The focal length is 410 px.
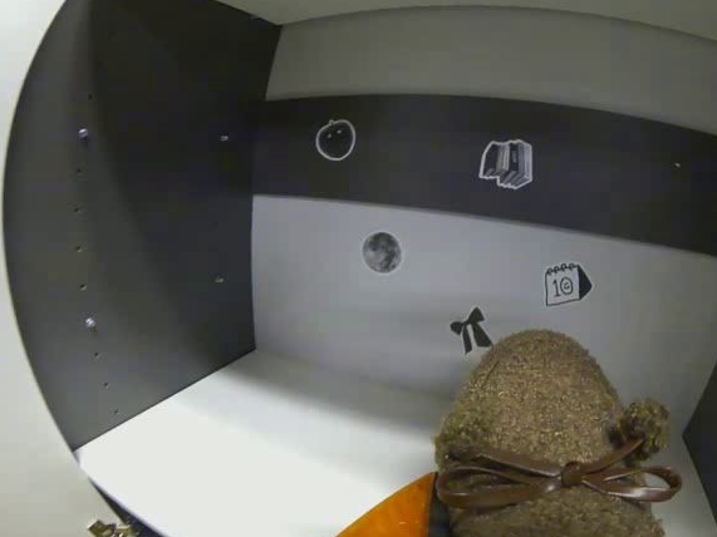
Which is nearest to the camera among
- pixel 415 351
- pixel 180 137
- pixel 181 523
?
pixel 181 523

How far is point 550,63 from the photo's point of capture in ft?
0.909

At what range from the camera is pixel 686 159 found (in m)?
0.237

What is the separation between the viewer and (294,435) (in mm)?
318

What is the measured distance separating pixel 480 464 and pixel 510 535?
1.30 inches

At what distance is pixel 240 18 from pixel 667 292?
0.515 meters

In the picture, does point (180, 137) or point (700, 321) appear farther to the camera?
point (180, 137)

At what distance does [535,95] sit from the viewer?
0.948 feet

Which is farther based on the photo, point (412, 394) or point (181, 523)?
point (412, 394)

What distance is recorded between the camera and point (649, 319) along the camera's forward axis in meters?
0.274

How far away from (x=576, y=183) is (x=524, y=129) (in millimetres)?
69

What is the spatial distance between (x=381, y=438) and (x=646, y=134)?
374 millimetres

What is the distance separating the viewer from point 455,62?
314 millimetres

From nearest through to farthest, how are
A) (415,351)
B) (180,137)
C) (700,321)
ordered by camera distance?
(700,321) → (180,137) → (415,351)

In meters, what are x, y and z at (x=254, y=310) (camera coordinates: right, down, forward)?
(-0.126, 0.054, 0.467)

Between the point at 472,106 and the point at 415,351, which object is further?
the point at 415,351

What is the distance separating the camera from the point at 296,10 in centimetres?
34.7

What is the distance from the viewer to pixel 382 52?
1.123 feet

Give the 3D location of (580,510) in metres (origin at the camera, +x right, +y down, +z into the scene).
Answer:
(0.055, 0.073, 0.075)

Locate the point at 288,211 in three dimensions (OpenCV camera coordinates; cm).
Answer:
(-7.6, -6.8, 41.6)

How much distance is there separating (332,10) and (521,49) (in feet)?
0.682

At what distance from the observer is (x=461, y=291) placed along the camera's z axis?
0.351 meters

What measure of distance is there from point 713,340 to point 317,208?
409 millimetres
